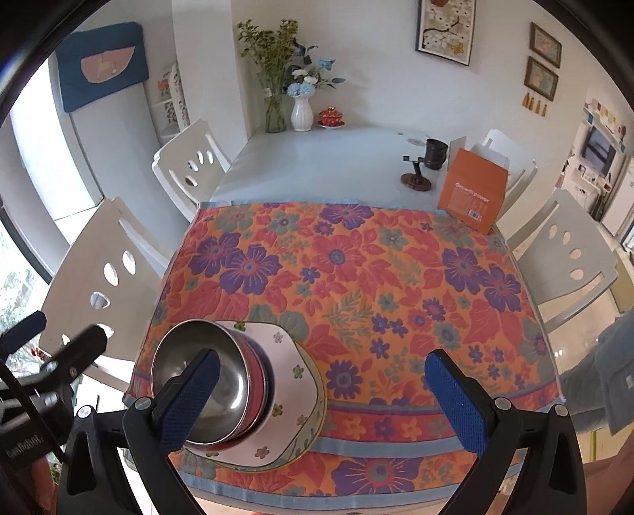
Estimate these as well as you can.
Operator: Say how far the bench at 317,166 is from the surface at 525,332.
Robot: Roughly 66.6 cm in a straight line.
Operator: Please tell me the depth of the steel bowl at 231,376 as seen from the camera.
Robot: 20.9 cm or so.
Operator: Depth to the flowered plate at 293,380, please.
Robot: The camera is 26.5 cm from the flowered plate at 293,380.
Operator: Estimate depth: the bench at 317,166.
Robot: Looks like 66.0 cm.
Operator: the surface at 525,332 or the surface at 239,103 nearer to camera
Robot: That would be the surface at 525,332.
Operator: How far is the surface at 460,287 from me, looking through this camera?
Robot: 38.6 cm, roughly.
